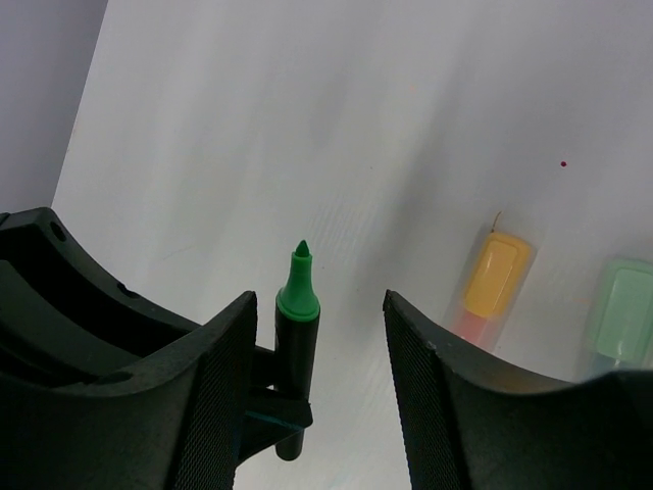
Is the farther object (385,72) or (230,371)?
(385,72)

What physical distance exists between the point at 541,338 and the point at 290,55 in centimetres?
26.9

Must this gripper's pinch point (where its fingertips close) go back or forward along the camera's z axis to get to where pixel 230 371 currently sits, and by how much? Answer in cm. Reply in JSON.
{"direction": "back", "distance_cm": 4.6}

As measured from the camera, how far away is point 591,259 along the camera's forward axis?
201mm

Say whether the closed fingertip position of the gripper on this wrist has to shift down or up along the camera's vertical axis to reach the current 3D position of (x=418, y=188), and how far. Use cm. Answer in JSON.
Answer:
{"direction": "up", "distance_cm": 5.7}

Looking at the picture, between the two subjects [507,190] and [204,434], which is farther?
[507,190]

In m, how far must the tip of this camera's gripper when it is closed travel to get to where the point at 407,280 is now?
0.118

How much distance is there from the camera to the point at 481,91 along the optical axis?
0.774 ft

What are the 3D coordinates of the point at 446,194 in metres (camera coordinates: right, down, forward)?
(0.074, -0.031, 0.244)

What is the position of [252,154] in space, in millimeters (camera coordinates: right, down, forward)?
(-60, -76, 333)

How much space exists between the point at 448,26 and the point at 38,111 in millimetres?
534

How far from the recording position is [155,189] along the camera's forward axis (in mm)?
404

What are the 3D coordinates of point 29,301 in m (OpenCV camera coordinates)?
(-0.075, 0.014, 0.101)

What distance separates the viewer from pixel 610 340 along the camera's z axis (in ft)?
0.595

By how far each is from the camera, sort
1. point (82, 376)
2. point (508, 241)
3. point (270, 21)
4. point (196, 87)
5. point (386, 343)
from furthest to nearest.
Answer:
point (196, 87)
point (270, 21)
point (386, 343)
point (508, 241)
point (82, 376)

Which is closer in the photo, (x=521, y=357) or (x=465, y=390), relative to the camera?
(x=465, y=390)

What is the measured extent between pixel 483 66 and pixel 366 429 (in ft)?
0.784

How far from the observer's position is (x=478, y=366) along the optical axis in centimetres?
8.1

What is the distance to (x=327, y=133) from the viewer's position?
0.964 ft

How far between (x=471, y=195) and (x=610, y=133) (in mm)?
73

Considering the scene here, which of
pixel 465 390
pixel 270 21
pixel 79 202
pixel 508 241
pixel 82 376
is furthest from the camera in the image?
pixel 79 202

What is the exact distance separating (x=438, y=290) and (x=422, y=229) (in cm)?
3.9

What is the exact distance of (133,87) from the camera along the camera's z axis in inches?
17.24

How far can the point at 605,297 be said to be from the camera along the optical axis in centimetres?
18.7

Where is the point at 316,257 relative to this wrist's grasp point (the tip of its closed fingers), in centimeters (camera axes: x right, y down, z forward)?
(-0.4, -1.2, 14.3)

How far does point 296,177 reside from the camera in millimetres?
306

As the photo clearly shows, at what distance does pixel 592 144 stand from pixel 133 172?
1.350 ft
